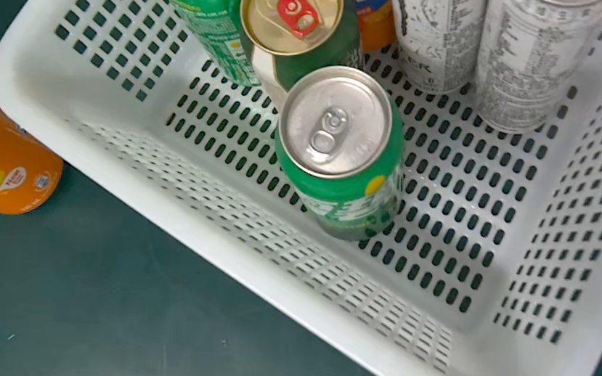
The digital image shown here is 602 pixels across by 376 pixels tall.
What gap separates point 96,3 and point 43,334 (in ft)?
0.72

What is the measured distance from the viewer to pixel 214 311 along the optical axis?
1.146ft

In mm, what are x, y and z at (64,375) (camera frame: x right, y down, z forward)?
(-162, 122, 357)

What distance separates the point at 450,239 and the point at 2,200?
311 mm

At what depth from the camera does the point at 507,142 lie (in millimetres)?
335

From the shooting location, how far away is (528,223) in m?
0.31

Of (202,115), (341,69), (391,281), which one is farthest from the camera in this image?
(202,115)

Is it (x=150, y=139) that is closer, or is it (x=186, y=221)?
(x=186, y=221)

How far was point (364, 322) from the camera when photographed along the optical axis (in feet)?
0.77

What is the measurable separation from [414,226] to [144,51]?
0.739 ft

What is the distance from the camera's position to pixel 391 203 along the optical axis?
0.954ft

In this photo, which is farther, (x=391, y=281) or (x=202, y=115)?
(x=202, y=115)

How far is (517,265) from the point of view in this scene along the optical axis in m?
0.30

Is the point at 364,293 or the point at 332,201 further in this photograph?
the point at 364,293

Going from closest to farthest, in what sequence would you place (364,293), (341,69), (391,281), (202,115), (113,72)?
(341,69), (364,293), (391,281), (113,72), (202,115)

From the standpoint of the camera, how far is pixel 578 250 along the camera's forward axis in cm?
24.2

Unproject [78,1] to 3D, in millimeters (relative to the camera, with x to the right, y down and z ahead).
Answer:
(-134, -107, 312)

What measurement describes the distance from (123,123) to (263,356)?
0.18 metres

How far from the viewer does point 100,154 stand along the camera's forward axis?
274 mm

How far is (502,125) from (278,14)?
6.63 inches

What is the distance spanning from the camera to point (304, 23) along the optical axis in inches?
10.03

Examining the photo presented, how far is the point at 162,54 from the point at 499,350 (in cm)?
29.9

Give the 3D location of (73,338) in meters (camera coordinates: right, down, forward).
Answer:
(-0.159, 0.100, 0.363)
